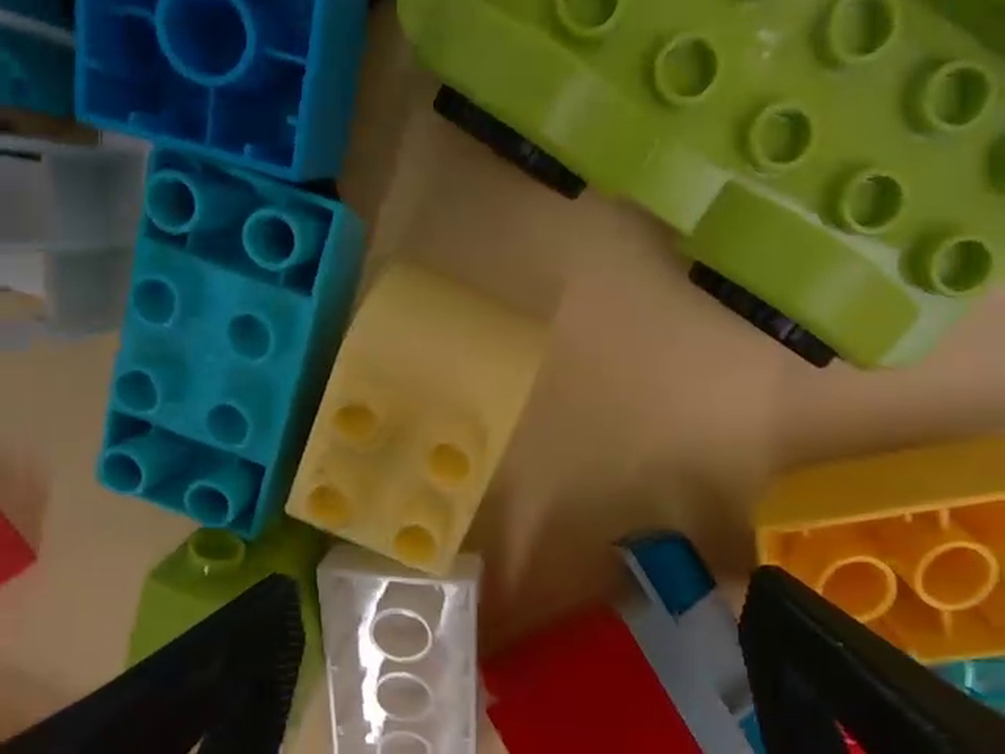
Prompt: The pale yellow block seen at <426, 395> — real length in centimetres? Format: JSON
Response: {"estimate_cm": 5.0}

Prompt: How far back from the lens is the upturned orange-yellow block seen at <895, 550> in centimetres? Format: JSON
Response: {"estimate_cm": 11.0}

Prompt: How wide is the pale yellow block seen at <426, 395> where the fingers would close on it in centimetres? Format: JSON
Response: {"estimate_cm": 3.2}

